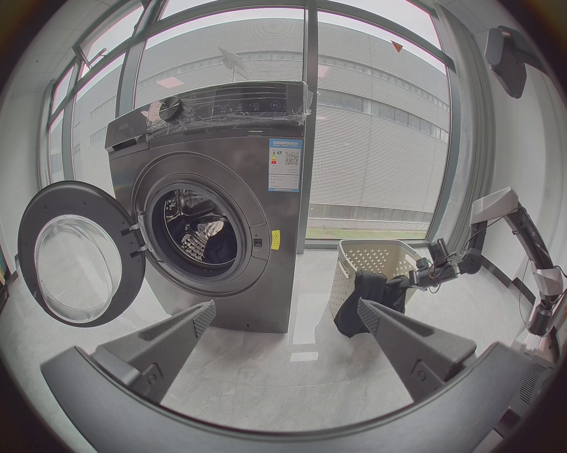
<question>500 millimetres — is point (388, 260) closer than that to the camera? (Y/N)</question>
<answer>N.</answer>
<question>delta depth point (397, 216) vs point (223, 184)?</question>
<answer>by 892 millimetres</answer>
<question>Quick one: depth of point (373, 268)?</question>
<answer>Around 725 millimetres.</answer>
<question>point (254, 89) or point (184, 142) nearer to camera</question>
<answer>It looks like point (254, 89) is nearer.</answer>
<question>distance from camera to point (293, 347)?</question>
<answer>The depth is 529 millimetres.</answer>
